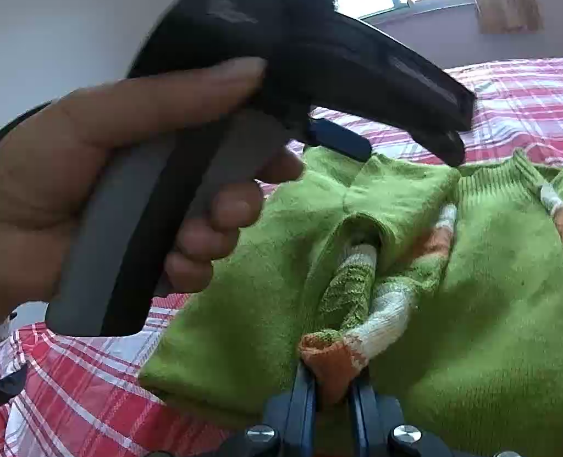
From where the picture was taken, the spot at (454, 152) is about 16.0 centimeters away.
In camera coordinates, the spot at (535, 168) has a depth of 21.5 centimeters.
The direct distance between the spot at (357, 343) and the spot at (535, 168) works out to 23.1 centimeters.
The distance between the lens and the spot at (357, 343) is 10.1 centimeters.
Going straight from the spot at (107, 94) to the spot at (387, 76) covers 8.6 centimeters.
